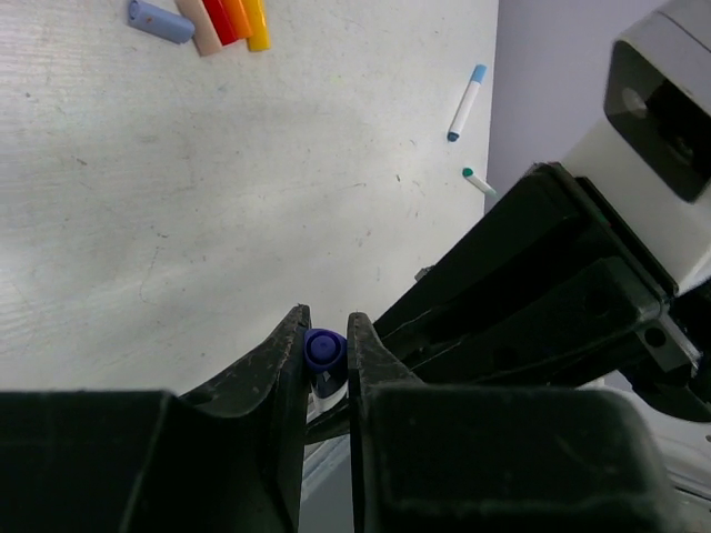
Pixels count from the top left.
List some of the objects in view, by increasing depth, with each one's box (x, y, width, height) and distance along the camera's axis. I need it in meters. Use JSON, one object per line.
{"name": "blue cylinder", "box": [128, 0, 68, 43], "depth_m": 0.214}
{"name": "blue marker", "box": [448, 64, 39, 78], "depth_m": 0.541}

